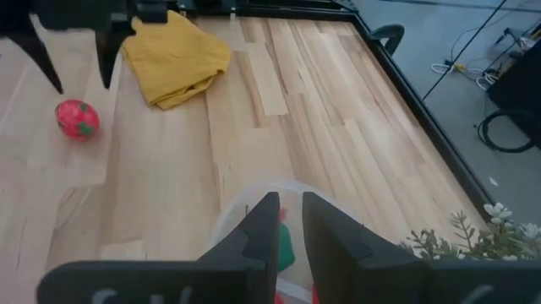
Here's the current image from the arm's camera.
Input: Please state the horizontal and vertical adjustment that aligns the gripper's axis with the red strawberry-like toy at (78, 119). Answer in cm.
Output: left by 25.1, down by 2.4
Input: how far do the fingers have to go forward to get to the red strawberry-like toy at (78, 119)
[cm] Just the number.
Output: 24.1
